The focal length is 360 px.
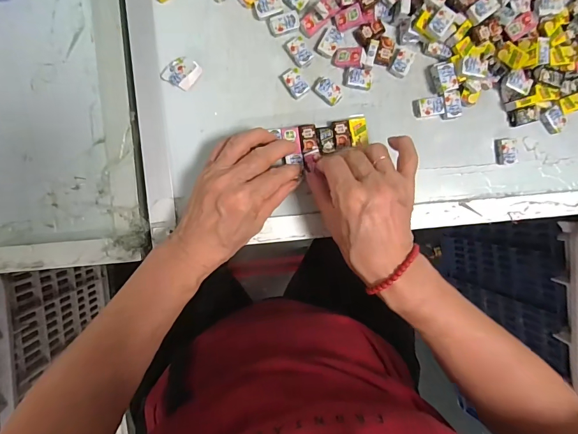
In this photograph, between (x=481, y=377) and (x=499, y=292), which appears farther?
(x=499, y=292)

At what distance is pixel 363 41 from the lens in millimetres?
355

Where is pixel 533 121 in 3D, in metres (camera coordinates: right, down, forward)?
(0.248, -0.097, 0.369)

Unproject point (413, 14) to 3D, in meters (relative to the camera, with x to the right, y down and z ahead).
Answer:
(0.119, -0.193, 0.347)

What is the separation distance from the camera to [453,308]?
0.969ft

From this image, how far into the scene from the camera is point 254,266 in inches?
39.45

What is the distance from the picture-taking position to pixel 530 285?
2.494 feet

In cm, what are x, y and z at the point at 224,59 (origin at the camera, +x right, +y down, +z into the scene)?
(-6.2, -15.1, 34.9)

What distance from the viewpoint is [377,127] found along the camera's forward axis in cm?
36.6

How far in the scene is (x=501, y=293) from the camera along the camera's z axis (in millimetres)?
862

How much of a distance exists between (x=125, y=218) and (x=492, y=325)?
0.340 m

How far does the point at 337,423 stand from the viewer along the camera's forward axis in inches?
9.31

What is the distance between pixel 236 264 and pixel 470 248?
2.059 feet

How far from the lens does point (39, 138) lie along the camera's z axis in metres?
0.343

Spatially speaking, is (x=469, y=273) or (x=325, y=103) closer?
(x=325, y=103)

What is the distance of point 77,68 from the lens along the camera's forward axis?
34.2cm

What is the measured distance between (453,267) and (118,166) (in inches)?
38.84

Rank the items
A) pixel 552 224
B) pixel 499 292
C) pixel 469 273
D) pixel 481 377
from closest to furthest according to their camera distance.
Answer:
pixel 481 377, pixel 552 224, pixel 499 292, pixel 469 273

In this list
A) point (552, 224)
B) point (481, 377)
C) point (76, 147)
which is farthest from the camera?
point (552, 224)

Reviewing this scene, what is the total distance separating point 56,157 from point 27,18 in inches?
5.15

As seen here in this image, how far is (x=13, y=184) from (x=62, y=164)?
52 mm

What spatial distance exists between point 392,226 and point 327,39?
0.625 feet
